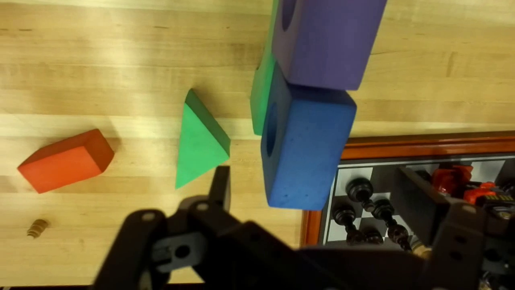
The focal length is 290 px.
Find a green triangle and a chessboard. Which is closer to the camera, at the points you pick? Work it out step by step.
Green triangle: pixel (199, 149), depth: about 29.1 cm
Chessboard: pixel (422, 146), depth: about 33.5 cm
Compare the depths: 29.1 < 33.5
Closer to the camera: green triangle
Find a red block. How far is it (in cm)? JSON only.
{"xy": [64, 165], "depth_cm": 29.1}
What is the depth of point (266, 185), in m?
0.19
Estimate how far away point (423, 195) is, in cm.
13.2
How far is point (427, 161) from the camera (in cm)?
34.0
